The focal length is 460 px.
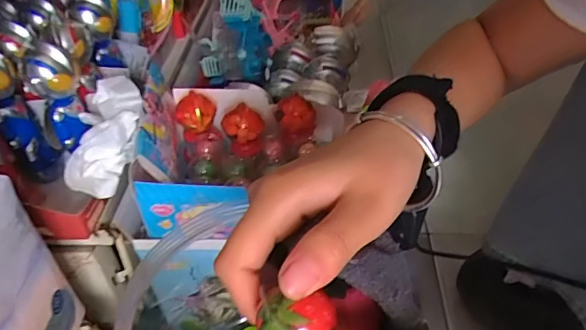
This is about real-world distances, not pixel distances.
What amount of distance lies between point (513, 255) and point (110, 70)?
1.583 feet

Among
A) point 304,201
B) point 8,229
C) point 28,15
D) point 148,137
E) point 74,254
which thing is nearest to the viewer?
point 304,201

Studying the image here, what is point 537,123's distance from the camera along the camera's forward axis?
15.82 inches

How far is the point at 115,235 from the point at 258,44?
0.35 m

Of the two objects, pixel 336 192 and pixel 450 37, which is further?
pixel 450 37

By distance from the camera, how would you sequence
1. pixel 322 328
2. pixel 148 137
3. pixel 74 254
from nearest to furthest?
pixel 322 328, pixel 148 137, pixel 74 254

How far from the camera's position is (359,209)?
0.19 meters

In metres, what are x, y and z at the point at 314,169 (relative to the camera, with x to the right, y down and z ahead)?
(0.010, 0.002, 0.201)

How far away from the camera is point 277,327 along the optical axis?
16.7 cm

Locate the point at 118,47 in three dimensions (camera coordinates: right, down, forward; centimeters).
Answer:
(-20.6, -13.9, 53.8)

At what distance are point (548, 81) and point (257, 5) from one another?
0.52 m

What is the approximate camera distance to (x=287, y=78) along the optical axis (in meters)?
0.67

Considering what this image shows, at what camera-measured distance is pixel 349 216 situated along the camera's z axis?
0.18 meters

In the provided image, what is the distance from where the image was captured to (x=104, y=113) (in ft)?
1.46

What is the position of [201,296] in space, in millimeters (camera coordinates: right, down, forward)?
(-100, 145, 501)

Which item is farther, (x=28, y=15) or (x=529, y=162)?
(x=28, y=15)

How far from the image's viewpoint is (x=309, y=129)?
475mm

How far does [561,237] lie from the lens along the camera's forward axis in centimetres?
44.2

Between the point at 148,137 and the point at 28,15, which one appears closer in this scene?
the point at 148,137

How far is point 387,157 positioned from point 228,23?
1.451ft

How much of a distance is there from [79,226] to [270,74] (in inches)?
13.83

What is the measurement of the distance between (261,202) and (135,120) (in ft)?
0.89

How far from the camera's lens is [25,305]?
0.34m
